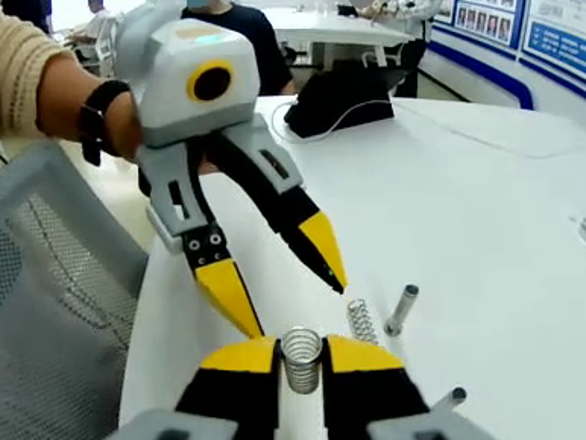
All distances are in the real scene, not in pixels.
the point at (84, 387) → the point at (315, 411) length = 202 mm
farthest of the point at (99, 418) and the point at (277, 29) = the point at (277, 29)
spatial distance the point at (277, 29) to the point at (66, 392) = 2041 mm
